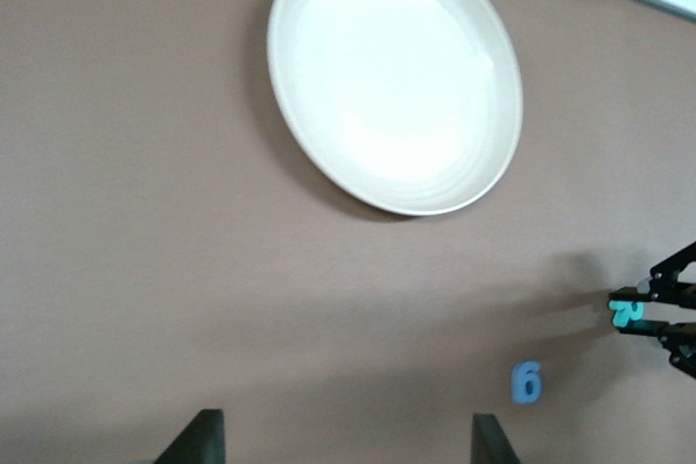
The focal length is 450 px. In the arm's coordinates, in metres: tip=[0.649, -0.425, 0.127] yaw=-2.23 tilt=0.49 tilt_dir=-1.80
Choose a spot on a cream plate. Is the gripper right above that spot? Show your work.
Cream plate: at (394, 75)
Spot straight below the gripper: (268, 389)
Error right in the picture ≈ 0.088 m
Error up in the picture ≈ 0.223 m
Picture right, in the arm's axes = (cos(yaw), sin(yaw)) = (cos(-2.23), sin(-2.23)) = (-0.612, -0.790)
Picture up, in the arm's axes = (-sin(yaw), cos(yaw)) = (0.790, -0.612)
Move = error right × picture right + error up × picture up = 0.088 × (-0.612, -0.790) + 0.223 × (0.790, -0.612) = (0.122, -0.206) m
New position = tip + move = (0.649, -0.425) + (0.122, -0.206) = (0.771, -0.631) m
Distance to move = √(0.122² + (-0.206)²) = 0.239 m
Lined up (within 0.02 m)? 0.239 ≥ 0.02, so no
